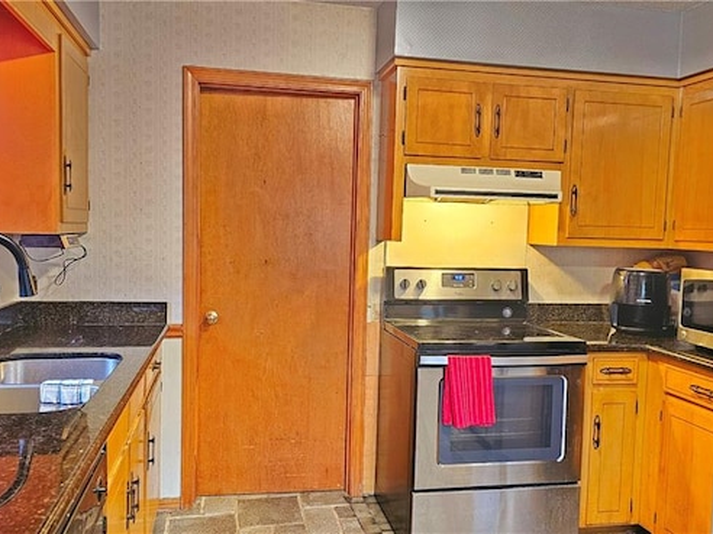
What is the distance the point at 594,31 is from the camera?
9.75ft

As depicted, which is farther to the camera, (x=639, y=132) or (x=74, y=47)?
(x=639, y=132)

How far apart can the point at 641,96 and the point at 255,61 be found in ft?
6.16

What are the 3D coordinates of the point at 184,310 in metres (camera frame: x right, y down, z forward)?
(-0.83, 0.21, 2.98)

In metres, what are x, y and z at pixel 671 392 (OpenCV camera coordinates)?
(1.37, 0.55, 2.74)

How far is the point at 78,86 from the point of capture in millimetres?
2560

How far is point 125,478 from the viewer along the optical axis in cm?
182

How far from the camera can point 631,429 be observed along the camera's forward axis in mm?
2866

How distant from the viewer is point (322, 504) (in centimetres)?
312

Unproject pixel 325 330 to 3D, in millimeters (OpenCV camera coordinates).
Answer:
(-162, 329, 3209)

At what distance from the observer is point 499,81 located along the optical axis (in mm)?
2916

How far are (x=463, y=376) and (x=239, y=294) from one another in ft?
3.91

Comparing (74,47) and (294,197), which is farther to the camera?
(294,197)

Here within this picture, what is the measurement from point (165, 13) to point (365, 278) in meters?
1.57

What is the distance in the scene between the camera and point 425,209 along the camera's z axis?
3.19m

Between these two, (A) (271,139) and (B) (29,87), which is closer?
(B) (29,87)

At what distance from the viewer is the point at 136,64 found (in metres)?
2.84

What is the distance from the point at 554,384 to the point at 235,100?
199cm

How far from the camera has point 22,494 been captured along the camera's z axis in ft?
3.48

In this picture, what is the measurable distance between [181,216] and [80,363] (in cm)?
99

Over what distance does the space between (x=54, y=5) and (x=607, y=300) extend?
2.96m
